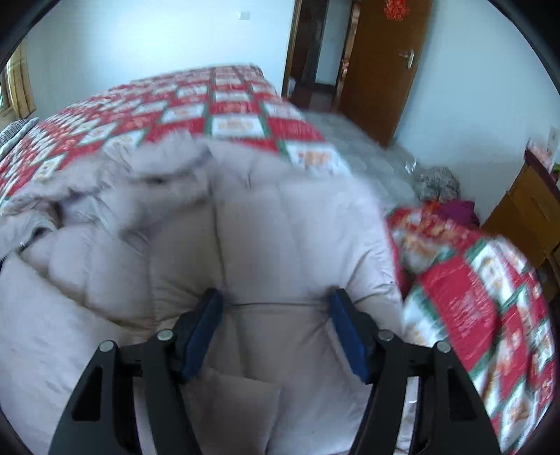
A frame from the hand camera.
From this vantage point, how far off is the bed cover @ (209, 104)?
35.2 cm
is there a brown door here
Answer yes or no.
Yes
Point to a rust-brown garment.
This photo doesn't show any rust-brown garment.
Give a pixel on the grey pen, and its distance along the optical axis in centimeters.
I'd need a view that shows the grey pen, and this one doesn't.
